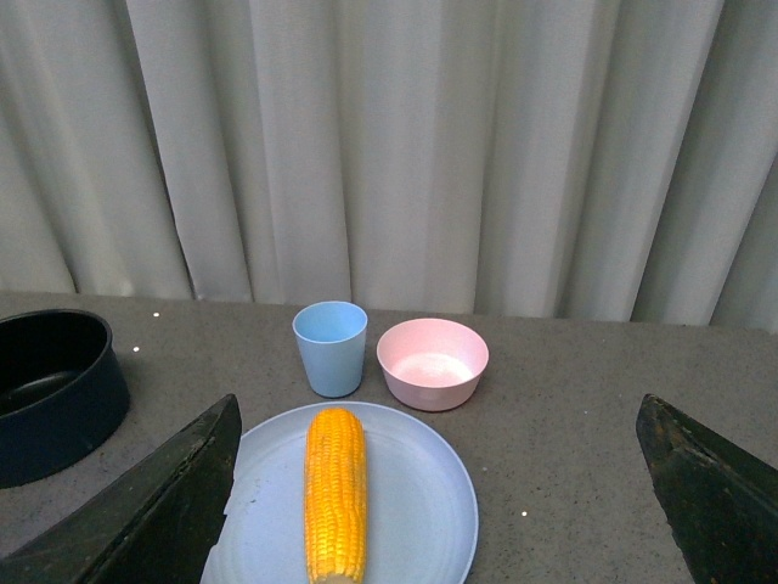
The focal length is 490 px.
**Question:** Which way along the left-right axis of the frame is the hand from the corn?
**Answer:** Right.

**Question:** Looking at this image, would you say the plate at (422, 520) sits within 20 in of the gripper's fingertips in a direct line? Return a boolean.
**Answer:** True

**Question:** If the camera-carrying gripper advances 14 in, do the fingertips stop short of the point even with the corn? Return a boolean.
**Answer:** False

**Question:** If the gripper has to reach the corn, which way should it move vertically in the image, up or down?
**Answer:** Down.

